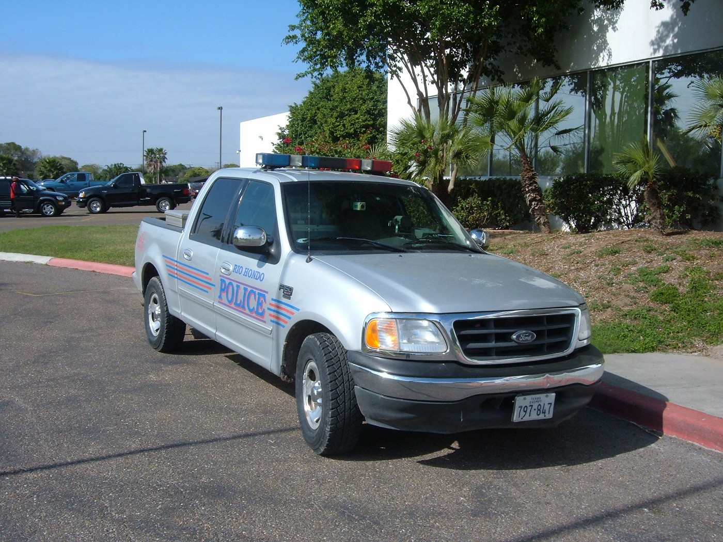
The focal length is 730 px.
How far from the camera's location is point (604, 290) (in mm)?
8891

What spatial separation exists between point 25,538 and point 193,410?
2.11 m

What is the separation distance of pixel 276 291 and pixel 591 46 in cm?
1152

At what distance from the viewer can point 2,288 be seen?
1130cm

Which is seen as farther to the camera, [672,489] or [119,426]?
[119,426]

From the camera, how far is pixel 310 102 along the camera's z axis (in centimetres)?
4238

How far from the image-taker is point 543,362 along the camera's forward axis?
14.8 feet

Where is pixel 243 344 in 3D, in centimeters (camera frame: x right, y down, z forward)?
(-92, 57, 569)

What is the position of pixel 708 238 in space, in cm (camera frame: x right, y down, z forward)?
(473, -44, 992)

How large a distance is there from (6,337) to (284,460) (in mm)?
4749

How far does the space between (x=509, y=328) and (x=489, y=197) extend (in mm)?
11292

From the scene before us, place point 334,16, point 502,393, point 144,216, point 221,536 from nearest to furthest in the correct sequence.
point 221,536, point 502,393, point 334,16, point 144,216

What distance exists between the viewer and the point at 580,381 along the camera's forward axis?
4.58m

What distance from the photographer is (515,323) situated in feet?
14.5

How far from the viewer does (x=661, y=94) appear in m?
13.3

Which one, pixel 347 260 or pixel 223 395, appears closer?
pixel 347 260

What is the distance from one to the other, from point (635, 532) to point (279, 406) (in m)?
2.88

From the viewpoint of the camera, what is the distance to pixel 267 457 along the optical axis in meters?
4.71

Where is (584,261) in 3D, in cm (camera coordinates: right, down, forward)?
(306, -13, 998)

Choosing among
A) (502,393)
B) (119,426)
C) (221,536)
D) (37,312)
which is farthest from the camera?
(37,312)

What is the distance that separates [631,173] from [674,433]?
652 cm

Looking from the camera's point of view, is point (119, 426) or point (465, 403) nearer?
point (465, 403)

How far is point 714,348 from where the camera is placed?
7.38m
